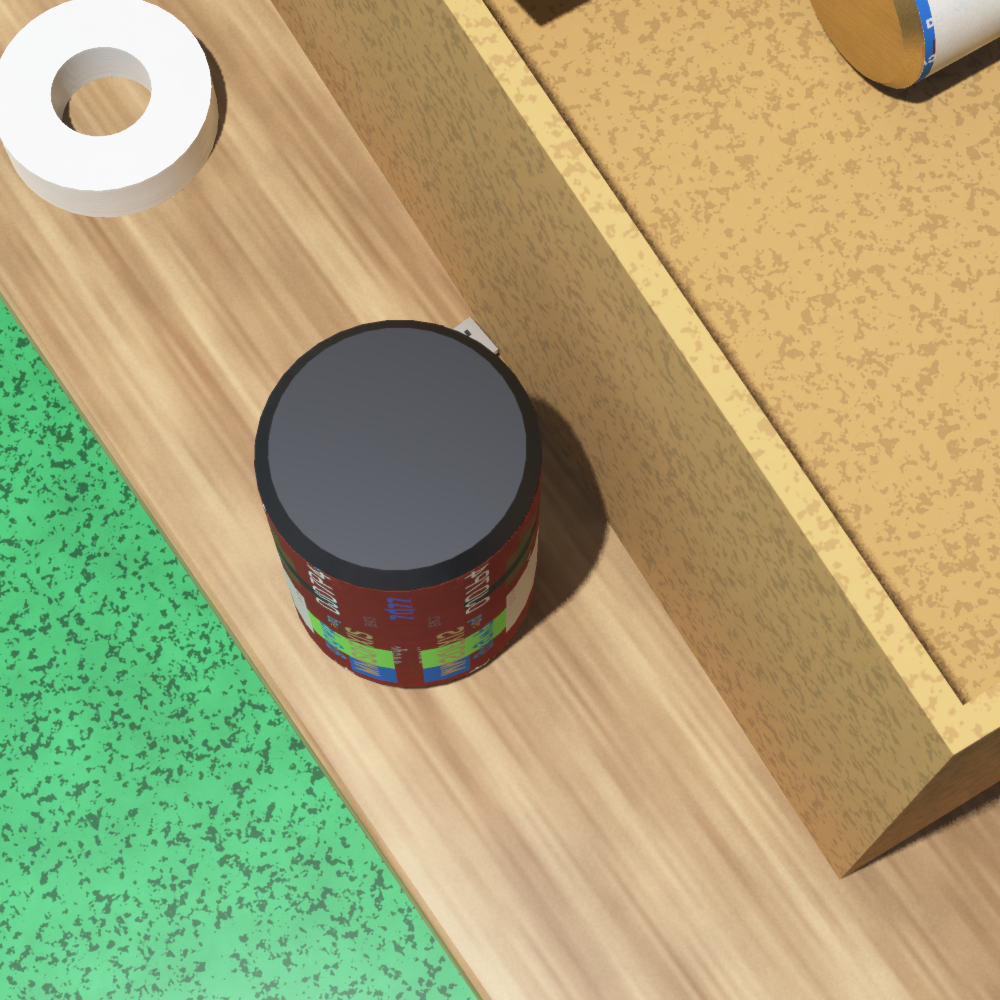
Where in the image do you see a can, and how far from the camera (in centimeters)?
(403,499), 56.1 centimeters

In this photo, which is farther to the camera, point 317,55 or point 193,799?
point 193,799

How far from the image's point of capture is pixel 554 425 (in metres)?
0.674

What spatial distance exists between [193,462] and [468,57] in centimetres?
18.8

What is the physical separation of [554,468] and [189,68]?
0.568 ft

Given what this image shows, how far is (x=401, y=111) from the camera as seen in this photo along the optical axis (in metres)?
0.643

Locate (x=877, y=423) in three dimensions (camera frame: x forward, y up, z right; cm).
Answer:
(68.2, 2.4, 11.6)

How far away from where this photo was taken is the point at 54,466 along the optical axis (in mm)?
1492

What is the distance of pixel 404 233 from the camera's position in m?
0.706

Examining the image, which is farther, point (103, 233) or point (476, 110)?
point (103, 233)

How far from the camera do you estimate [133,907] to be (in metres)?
1.397

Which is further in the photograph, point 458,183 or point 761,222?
point 761,222

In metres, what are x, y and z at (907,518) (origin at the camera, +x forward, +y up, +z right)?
(0.672, -0.006, 0.124)

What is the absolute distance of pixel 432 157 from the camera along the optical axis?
637 mm

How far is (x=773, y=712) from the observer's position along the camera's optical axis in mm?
608

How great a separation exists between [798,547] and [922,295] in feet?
0.706

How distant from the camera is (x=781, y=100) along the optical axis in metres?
0.718

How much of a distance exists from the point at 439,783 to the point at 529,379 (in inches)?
4.90
